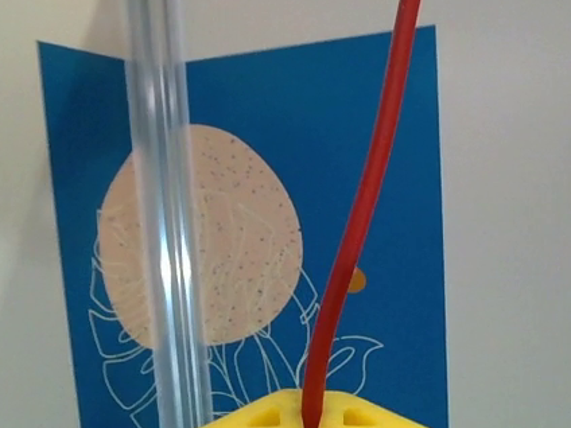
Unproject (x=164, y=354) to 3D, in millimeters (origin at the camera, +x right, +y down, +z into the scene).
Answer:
(-124, 145, 546)

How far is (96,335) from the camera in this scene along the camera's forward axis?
0.477 m

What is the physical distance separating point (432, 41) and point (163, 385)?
1.384 ft

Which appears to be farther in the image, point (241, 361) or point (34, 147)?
point (241, 361)

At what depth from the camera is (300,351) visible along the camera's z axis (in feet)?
1.721

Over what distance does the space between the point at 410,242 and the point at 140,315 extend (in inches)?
10.76

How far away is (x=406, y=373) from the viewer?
19.06 inches

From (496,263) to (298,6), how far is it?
0.956ft

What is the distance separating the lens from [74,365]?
0.454m

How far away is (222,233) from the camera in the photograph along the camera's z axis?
54.6 centimetres

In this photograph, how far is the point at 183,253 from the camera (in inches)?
21.74

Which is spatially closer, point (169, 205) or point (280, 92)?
point (280, 92)

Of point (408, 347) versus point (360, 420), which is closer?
point (360, 420)

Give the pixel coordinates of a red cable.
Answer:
(375, 158)

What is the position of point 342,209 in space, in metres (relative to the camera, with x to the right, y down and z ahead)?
(0.054, -0.004, 0.493)

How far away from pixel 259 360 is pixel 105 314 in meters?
0.160

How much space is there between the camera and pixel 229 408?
0.565 m

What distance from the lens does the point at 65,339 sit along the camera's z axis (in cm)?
44.6
